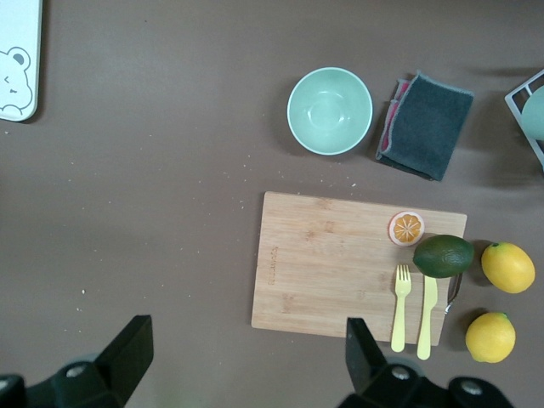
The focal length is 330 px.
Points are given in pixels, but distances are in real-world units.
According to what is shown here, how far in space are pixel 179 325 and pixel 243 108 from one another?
391 mm

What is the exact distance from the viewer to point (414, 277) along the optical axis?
541mm

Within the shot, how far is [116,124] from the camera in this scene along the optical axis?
0.520 meters

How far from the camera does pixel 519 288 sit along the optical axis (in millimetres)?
505

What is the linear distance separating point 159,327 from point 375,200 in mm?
436

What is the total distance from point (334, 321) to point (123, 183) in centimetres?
42.2

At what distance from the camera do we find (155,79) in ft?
1.662

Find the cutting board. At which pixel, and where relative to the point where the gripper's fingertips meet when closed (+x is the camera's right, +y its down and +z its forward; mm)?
(335, 264), offset (111, 38, 378)

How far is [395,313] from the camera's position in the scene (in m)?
0.553

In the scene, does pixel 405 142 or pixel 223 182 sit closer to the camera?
pixel 405 142

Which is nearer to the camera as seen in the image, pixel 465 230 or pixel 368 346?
pixel 368 346

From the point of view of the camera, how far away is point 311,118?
1.643 feet

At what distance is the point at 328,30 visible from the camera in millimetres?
490

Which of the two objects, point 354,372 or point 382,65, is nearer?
point 354,372

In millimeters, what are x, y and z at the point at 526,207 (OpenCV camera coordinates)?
(412, 4, 532)

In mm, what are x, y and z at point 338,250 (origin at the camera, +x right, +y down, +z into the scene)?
(105, 73, 537)

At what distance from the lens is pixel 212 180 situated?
1.750ft

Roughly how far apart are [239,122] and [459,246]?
0.378m
